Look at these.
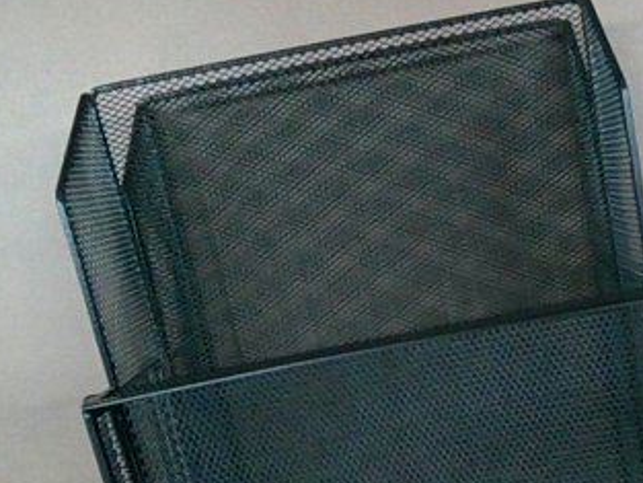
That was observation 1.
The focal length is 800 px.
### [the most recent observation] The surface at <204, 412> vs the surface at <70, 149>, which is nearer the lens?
The surface at <70, 149>

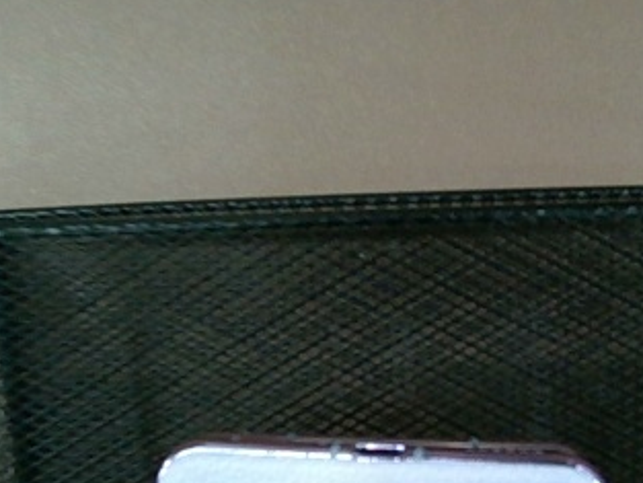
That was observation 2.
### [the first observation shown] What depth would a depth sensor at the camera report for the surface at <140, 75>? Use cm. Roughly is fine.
Around 48 cm

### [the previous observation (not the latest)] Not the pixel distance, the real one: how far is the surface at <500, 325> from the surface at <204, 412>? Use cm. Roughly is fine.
Around 21 cm

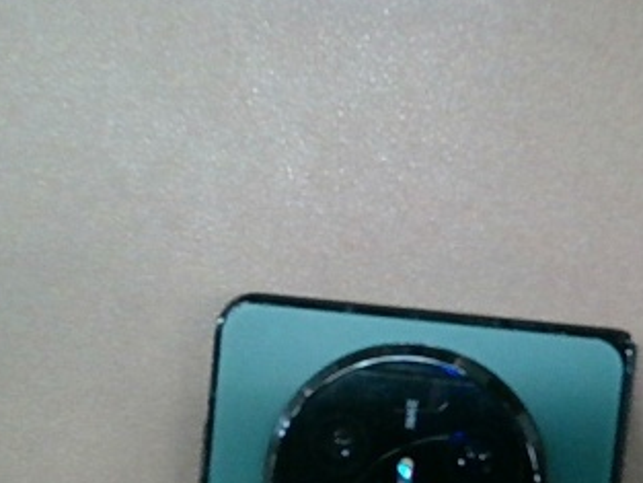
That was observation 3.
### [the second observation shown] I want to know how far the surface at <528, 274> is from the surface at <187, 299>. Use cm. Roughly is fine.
Around 10 cm

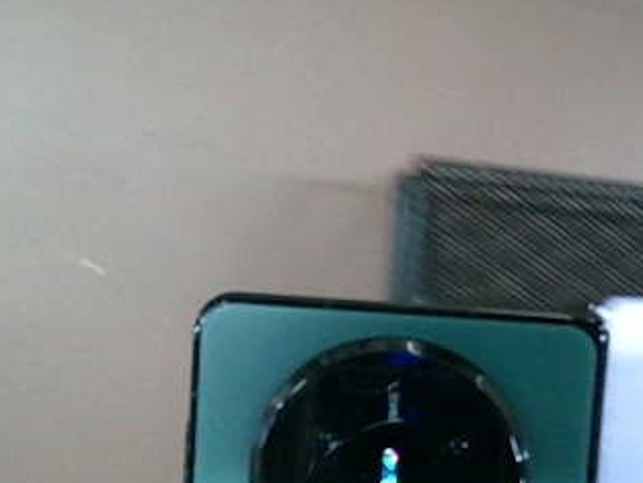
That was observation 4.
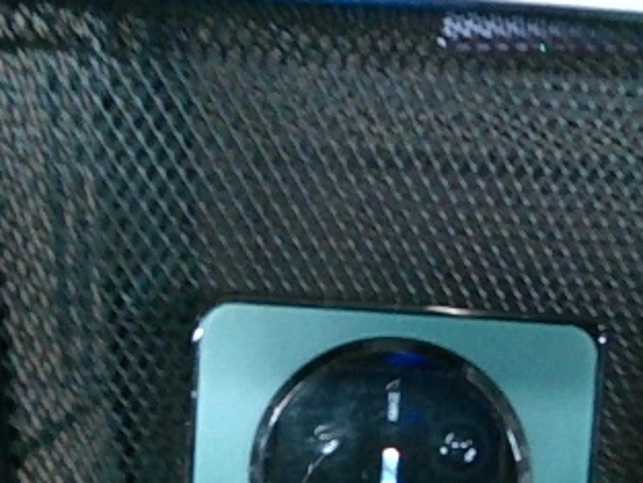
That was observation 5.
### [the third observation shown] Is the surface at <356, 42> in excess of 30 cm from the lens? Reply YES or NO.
NO

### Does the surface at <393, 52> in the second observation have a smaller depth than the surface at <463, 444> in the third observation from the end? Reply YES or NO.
NO

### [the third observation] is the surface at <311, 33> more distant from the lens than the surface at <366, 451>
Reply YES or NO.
YES

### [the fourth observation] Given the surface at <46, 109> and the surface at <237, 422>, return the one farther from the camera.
The surface at <46, 109>

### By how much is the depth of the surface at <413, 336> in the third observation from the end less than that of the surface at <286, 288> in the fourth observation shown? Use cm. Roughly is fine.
24 cm

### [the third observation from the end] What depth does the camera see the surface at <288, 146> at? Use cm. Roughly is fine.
Around 15 cm

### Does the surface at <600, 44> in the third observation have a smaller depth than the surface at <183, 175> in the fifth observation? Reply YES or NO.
YES

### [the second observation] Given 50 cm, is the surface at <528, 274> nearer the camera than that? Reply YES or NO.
YES

